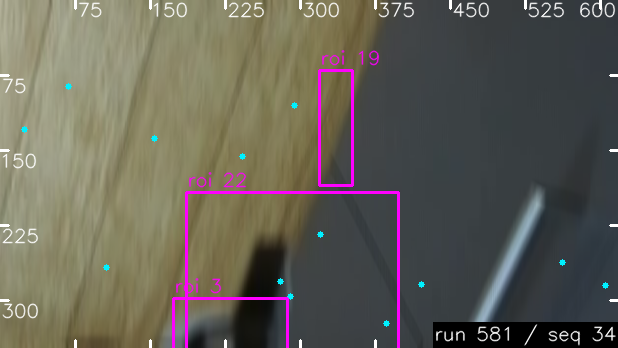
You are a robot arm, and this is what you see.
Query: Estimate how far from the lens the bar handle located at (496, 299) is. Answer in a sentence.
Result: The z-distance from the camera to the bar handle located at (496, 299) is 46.4 cm.
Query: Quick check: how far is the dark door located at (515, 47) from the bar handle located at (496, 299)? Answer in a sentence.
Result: A string stretched from the dark door located at (515, 47) to the bar handle located at (496, 299) would measure 22.9 cm.
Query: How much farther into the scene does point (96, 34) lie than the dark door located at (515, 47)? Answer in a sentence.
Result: From the camera, point (96, 34) is more distant than the dark door located at (515, 47) by 43.1 cm.
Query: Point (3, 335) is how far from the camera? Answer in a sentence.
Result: In this image, the depth of point (3, 335) is roughly 117.0 cm.
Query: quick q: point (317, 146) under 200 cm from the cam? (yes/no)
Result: Yes.
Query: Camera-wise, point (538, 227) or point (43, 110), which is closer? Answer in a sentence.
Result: Of point (538, 227) and point (43, 110), the one in front from the camera's view is point (538, 227).
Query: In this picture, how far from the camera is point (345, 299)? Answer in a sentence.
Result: From where the picture was taken, point (345, 299) is about 82.0 cm away.
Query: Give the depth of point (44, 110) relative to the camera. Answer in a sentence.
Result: The camera depth at point (44, 110) is 104.9 cm.
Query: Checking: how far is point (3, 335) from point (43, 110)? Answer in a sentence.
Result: Point (3, 335) and point (43, 110) are 38.3 cm apart.
